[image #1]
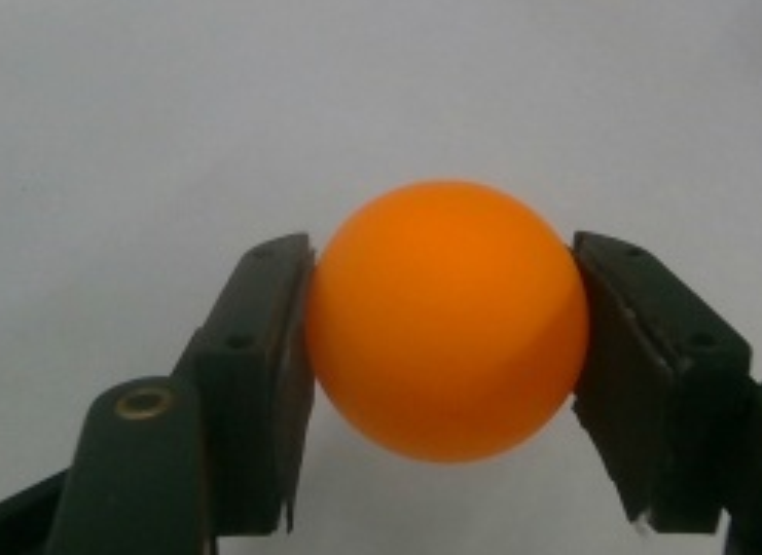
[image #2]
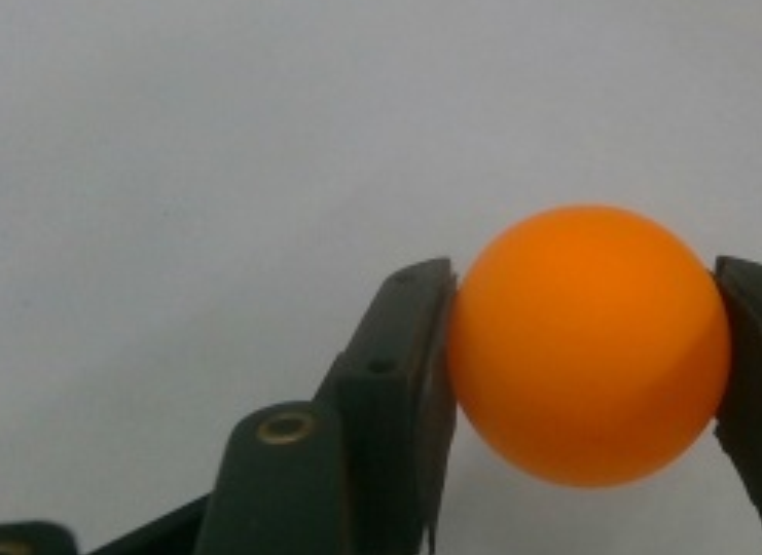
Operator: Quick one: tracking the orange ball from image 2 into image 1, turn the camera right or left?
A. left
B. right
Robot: A
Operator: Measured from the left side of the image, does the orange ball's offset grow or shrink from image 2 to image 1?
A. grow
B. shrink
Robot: B
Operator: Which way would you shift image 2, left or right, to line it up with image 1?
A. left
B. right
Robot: A
